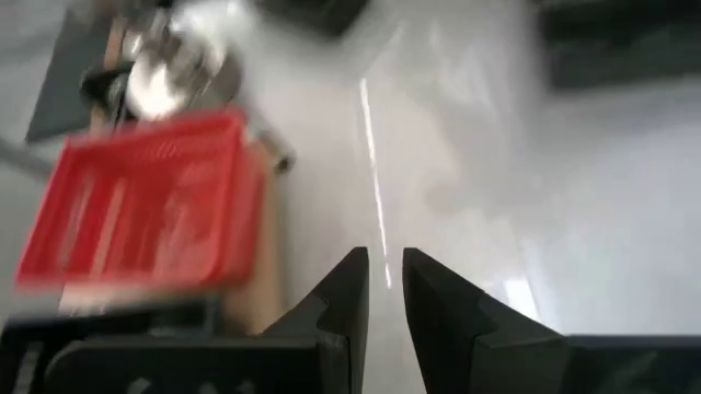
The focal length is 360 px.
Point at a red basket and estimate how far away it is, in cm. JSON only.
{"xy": [149, 217], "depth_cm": 30.9}
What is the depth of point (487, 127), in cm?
30.2
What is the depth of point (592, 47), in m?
0.302
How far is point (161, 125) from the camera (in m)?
0.256
